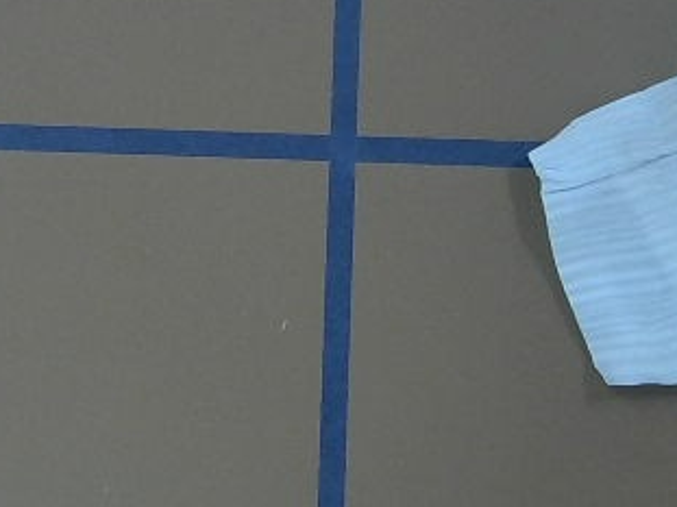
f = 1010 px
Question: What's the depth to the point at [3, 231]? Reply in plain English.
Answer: It's roughly 373 mm from the lens.

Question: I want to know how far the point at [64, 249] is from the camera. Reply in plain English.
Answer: Somewhere near 374 mm.

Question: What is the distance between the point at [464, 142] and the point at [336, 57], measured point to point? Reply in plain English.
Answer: Somewhere around 58 mm.

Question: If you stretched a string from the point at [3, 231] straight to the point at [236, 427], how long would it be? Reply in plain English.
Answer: ~114 mm

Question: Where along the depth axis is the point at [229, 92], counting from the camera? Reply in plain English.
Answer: It's about 379 mm away.

